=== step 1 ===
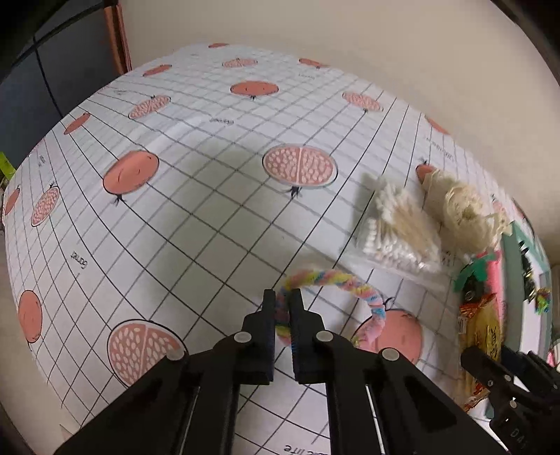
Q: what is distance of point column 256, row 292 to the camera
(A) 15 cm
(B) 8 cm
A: (A)
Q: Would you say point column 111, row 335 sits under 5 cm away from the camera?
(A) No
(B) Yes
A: (A)
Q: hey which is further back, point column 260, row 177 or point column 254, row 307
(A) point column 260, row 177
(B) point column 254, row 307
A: (A)
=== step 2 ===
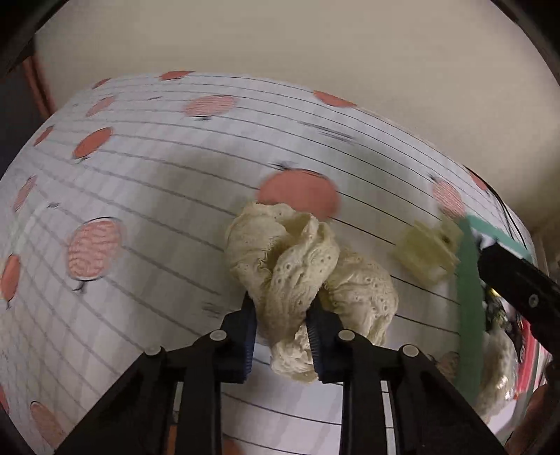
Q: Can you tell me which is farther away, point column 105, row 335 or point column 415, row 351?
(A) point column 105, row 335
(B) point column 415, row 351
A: (A)
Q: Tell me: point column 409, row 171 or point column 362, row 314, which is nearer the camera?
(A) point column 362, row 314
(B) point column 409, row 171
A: (A)
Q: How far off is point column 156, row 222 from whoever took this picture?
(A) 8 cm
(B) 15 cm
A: (B)
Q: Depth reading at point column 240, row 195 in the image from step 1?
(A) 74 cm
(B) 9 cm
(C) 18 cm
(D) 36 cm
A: (C)
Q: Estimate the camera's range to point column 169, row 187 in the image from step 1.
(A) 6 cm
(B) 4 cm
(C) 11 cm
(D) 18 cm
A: (D)
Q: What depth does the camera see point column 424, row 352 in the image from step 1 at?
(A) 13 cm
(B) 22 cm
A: (A)
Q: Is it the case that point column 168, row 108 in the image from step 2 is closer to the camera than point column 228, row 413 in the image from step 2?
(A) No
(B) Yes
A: (A)
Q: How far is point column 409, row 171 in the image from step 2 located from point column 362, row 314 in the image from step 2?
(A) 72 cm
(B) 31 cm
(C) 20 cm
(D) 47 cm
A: (C)
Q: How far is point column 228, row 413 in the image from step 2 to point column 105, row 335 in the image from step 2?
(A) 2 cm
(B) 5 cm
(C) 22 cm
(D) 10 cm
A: (D)
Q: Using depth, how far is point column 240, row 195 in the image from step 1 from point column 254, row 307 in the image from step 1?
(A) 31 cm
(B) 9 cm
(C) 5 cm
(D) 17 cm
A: (B)
